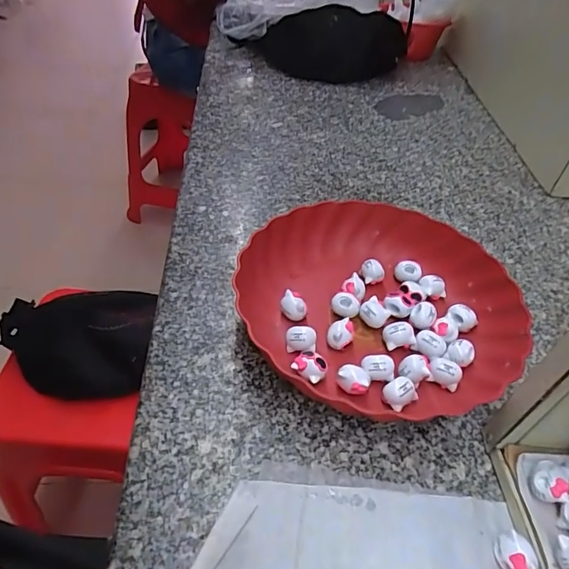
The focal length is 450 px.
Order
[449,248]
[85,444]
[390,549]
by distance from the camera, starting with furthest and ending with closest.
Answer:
[85,444] > [449,248] > [390,549]

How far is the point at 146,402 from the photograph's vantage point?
0.338 metres

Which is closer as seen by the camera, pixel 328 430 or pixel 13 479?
pixel 328 430

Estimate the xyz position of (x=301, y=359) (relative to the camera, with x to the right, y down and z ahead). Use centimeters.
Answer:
(1.3, 5.9, 35.3)

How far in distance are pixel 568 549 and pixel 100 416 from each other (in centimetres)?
53.7

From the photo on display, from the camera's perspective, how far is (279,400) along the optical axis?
0.350 meters

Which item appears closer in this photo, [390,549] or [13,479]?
[390,549]

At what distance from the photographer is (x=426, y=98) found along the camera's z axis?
858mm

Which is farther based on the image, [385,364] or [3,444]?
[3,444]

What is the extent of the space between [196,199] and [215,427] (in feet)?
0.992

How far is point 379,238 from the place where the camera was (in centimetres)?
48.3

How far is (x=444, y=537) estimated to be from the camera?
0.918ft

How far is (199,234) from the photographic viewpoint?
0.492 meters

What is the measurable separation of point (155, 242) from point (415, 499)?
169.5 cm

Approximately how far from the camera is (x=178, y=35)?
1.311 m

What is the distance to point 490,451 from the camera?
1.072 feet

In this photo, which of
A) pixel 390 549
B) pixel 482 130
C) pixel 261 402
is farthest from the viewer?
pixel 482 130

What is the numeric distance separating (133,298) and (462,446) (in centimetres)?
47.1

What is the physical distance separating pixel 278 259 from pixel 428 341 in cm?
15.8

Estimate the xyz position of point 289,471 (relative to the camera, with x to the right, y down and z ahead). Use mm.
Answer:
(4, 132, 310)

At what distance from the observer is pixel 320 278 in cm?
47.1

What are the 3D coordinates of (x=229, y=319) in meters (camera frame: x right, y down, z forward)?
(-0.051, 0.032, 0.409)

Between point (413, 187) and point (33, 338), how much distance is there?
0.582m
